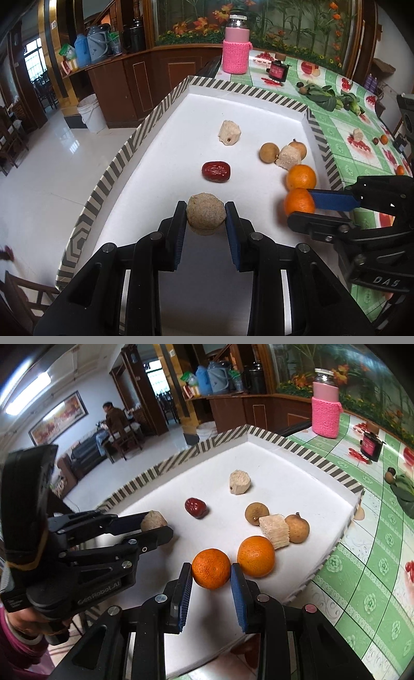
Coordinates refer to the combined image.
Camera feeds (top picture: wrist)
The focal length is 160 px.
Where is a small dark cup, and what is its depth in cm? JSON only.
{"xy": [279, 71], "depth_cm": 37.2}
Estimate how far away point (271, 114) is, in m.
0.249
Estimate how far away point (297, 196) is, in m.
0.113
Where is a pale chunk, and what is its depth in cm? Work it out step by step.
Position in the image: (229, 132)
Edge pixels: (219, 129), (239, 138)
Apparent size = sqrt((239 - 219)**2 + (138 - 129)**2) = 22 px
Real size ~ 2.6 cm
Distance = focal length * real size / apparent size = 160 * 2.6 / 22 = 18.9 cm
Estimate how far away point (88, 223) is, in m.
0.094
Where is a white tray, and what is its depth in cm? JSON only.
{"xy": [165, 103], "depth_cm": 19.2}
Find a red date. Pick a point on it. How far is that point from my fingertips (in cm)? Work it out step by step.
Where the fingertips would meet: pixel (204, 210), depth ~ 13.1 cm
Red date: pixel (216, 171), depth ~ 14.9 cm
Ahead = object depth - fingertip depth = 14.9 - 13.1 = 1.8 cm
Right of the fingertips ~ 1.1 cm
Down from the fingertips ~ -3.3 cm
Total distance = sqrt(ahead**2 + right**2 + down**2) = sqrt(1.8**2 + 1.1**2 + (-3.3)**2) = 3.9 cm
